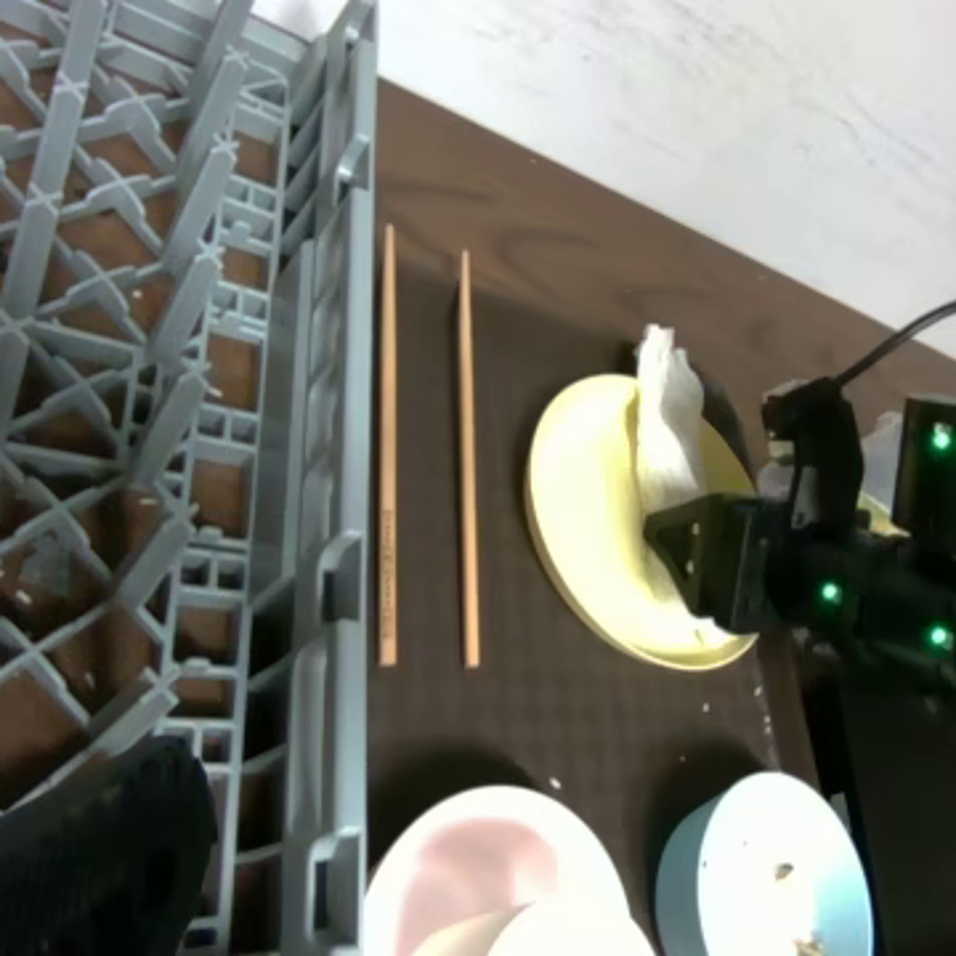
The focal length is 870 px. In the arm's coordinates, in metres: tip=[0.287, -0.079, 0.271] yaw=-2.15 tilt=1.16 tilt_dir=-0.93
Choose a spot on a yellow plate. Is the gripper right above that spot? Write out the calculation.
Yellow plate: pixel (580, 481)
Spot straight below the gripper: (84, 947)
Offset right in the picture ≈ 0.181 m
Offset up in the picture ≈ 0.245 m
Picture right, in the arm's axes = (cos(yaw), sin(yaw)) = (cos(-2.15), sin(-2.15)) = (-0.547, -0.837)
Picture up, in the arm's axes = (-sin(yaw), cos(yaw)) = (0.837, -0.547)
Move = offset right × picture right + offset up × picture up = 0.181 × (-0.547, -0.837) + 0.245 × (0.837, -0.547) = (0.106, -0.286) m
New position = tip + move = (0.287, -0.079) + (0.106, -0.286) = (0.393, -0.365) m
Distance to move = √(0.106² + (-0.286)²) = 0.305 m
Lined up (within 0.02 m)? 0.305 ≥ 0.02, so no
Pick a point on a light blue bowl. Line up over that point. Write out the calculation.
Light blue bowl: pixel (768, 824)
Spot straight below the gripper: (84, 947)
Offset right in the picture ≈ 0.305 m
Offset up in the picture ≈ 0.074 m
Picture right, in the arm's axes = (cos(yaw), sin(yaw)) = (cos(-2.15), sin(-2.15)) = (-0.547, -0.837)
Picture up, in the arm's axes = (-sin(yaw), cos(yaw)) = (0.837, -0.547)
Move = offset right × picture right + offset up × picture up = 0.305 × (-0.547, -0.837) + 0.074 × (0.837, -0.547) = (-0.105, -0.296) m
New position = tip + move = (0.287, -0.079) + (-0.105, -0.296) = (0.182, -0.375) m
Distance to move = √((-0.105)² + (-0.296)²) = 0.314 m
Already lined up (within 0.02 m)? 0.314 ≥ 0.02, so no
